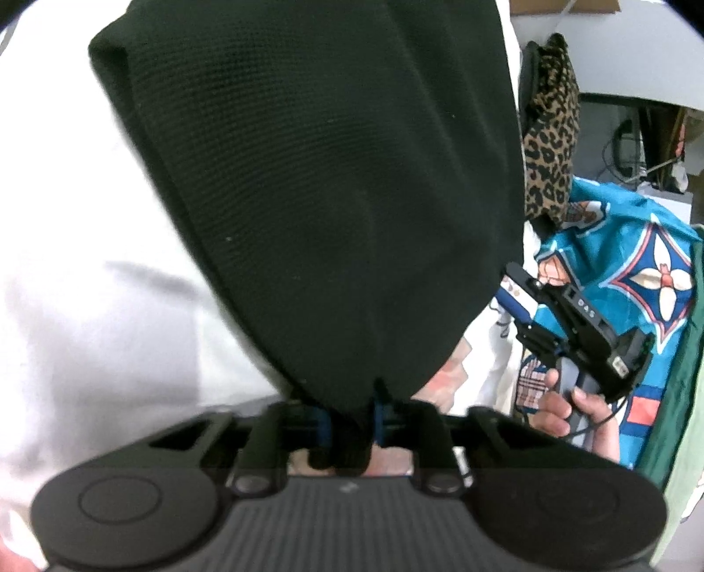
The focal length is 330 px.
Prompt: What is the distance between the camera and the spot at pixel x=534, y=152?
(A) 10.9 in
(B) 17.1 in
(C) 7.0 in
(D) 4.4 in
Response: (A)

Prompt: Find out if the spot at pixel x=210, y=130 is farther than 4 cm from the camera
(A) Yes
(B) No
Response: (A)

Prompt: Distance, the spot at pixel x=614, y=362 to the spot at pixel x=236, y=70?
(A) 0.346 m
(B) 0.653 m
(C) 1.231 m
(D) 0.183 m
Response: (A)

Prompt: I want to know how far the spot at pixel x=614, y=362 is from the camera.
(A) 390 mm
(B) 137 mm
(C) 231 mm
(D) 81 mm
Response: (C)

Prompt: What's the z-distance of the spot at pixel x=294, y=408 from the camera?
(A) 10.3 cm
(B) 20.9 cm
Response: (A)

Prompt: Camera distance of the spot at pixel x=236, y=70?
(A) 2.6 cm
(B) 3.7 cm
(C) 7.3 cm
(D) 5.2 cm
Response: (C)

